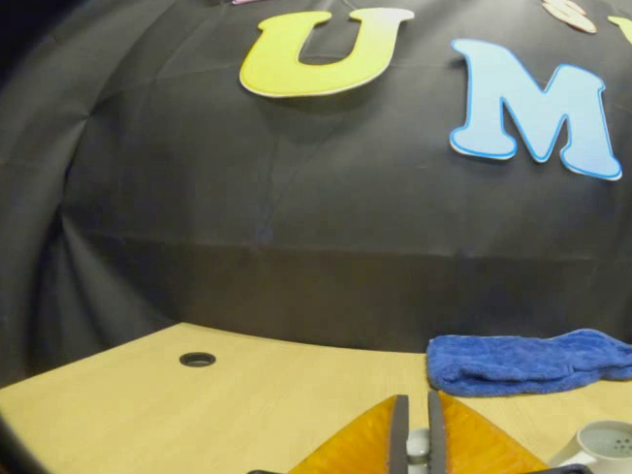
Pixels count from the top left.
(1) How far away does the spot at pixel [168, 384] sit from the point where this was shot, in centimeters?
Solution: 33.2 centimeters
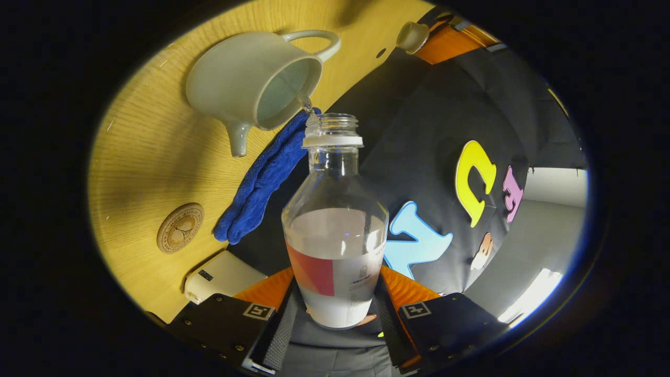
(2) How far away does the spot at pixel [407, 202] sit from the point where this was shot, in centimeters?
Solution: 43.8 centimeters
